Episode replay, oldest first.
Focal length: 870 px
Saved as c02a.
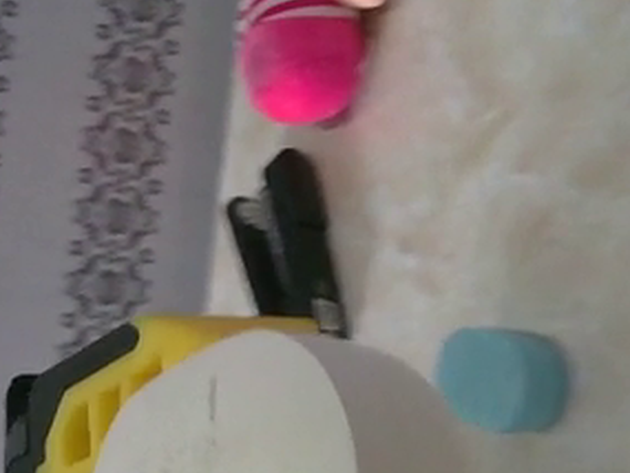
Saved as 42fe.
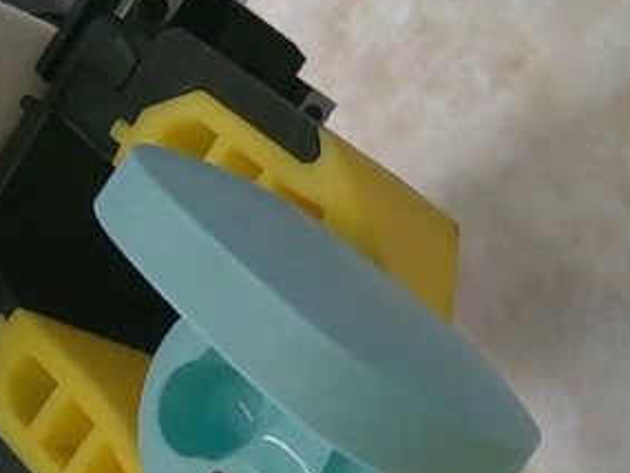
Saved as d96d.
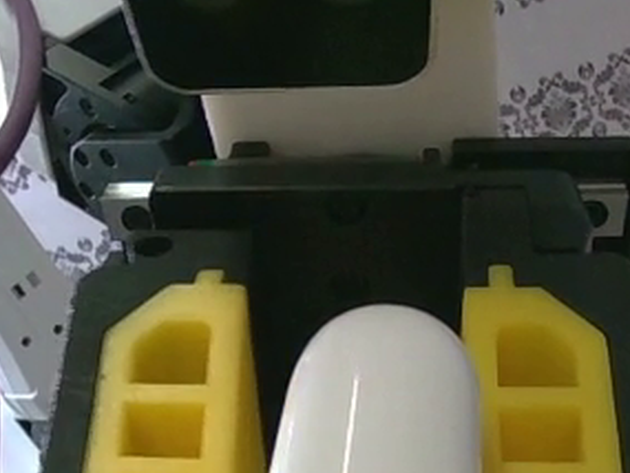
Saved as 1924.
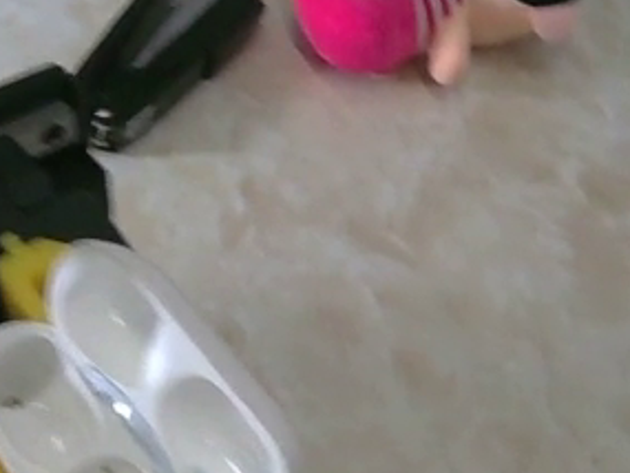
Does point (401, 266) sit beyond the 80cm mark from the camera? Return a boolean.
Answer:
False
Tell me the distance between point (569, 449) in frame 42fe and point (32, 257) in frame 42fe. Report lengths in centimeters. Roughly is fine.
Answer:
Just about 27cm.
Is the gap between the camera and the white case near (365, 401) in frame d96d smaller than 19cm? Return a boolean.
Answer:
True
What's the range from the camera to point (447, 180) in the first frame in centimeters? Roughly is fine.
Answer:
44cm.
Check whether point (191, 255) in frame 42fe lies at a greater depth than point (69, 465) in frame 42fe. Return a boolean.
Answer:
False
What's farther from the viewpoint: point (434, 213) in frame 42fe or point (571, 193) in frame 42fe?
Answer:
I think point (571, 193) in frame 42fe.
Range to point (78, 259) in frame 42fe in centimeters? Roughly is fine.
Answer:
About 17cm.
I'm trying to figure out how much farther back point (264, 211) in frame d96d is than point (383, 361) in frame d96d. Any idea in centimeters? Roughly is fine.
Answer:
6cm, approximately.
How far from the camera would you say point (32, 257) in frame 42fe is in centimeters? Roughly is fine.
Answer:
It's about 17cm away.
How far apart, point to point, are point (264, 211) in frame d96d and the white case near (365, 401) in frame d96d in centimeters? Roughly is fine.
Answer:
That's roughly 7cm.
